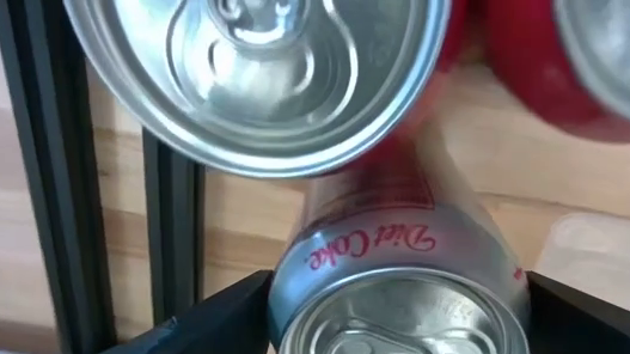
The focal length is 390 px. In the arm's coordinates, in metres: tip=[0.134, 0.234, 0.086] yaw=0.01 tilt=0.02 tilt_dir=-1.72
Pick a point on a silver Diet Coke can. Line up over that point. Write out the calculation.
Silver Diet Coke can: at (393, 323)
Going straight down, the gripper lands at: (397, 286)
Gap right in the image ≈ -0.003 m
Gap up in the image ≈ 0.008 m (measured in the arm's xy plane; from this camera angle, the point appears below the landing spot)
Image right, in the arm's axes = (cos(yaw), sin(yaw)) = (cos(0.01), sin(0.01)) = (1.000, 0.010)
Image up, in the arm's axes = (-sin(yaw), cos(yaw)) = (-0.010, 1.000)
Move = gap right * image right + gap up * image up = -0.003 * (1.000, 0.010) + 0.008 * (-0.010, 1.000) = (-0.003, 0.008) m
New position = tip + move = (0.134, 0.234) + (-0.003, 0.008) = (0.131, 0.242) m
Length of the move = sqrt((-0.003)^2 + 0.008^2) = 0.009 m
Lined up before moving (within 0.02 m)? 0.009 < 0.02, so yes
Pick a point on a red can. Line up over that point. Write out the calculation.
Red can: at (598, 60)
Going straight down, the gripper lands at: (397, 286)
Gap right in the image ≈ 0.026 m
Gap up in the image ≈ 0.058 m
Image right, in the arm's axes = (cos(yaw), sin(yaw)) = (cos(0.01), sin(0.01)) = (1.000, 0.010)
Image up, in the arm's axes = (-sin(yaw), cos(yaw)) = (-0.010, 1.000)
Move = gap right * image right + gap up * image up = 0.026 * (1.000, 0.010) + 0.058 * (-0.010, 1.000) = (0.025, 0.058) m
New position = tip + move = (0.134, 0.234) + (0.025, 0.058) = (0.159, 0.292) m
Length of the move = sqrt(0.025^2 + 0.058^2) = 0.063 m
Lined up before moving (within 0.02 m)? 0.063 >= 0.02, so no
